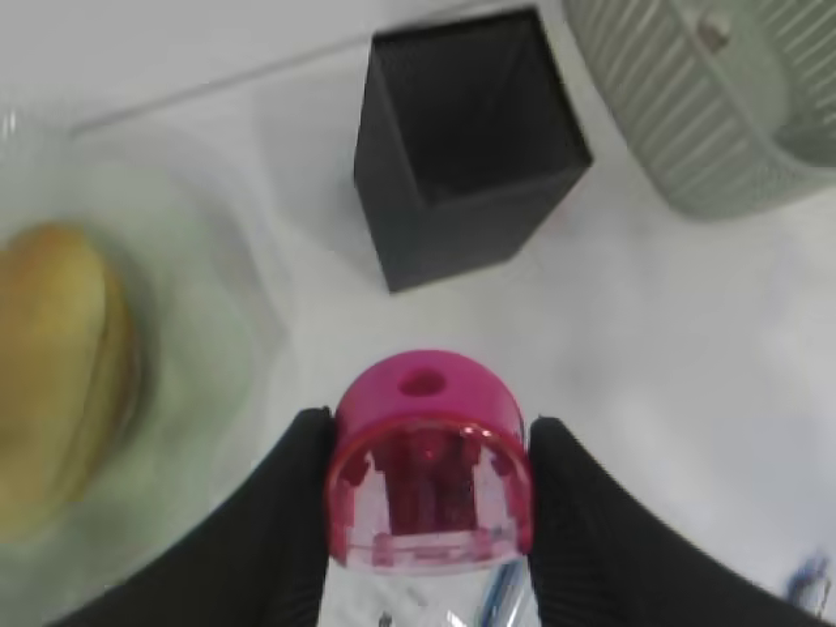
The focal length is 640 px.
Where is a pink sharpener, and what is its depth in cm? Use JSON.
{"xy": [427, 489], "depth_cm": 10.6}
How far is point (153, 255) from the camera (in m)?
0.285
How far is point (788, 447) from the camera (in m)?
0.349
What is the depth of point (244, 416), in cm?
30.6
